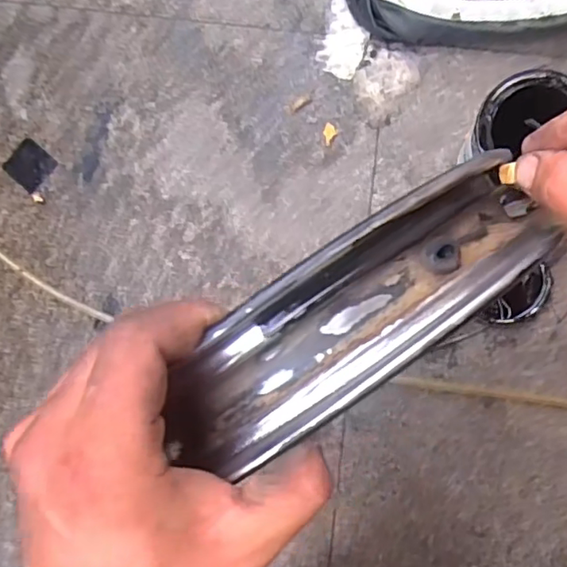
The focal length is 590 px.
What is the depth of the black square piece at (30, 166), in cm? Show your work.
Opposite edges: (14, 149), (46, 178)
True size ≈ 4.9 cm
Size in pixels = √((46 − 14)² + (178 − 149)²) = 43 px
Depth = focal length × true size ÷ size in pixels = 590 × 4.9 ÷ 43 = 67.2 cm
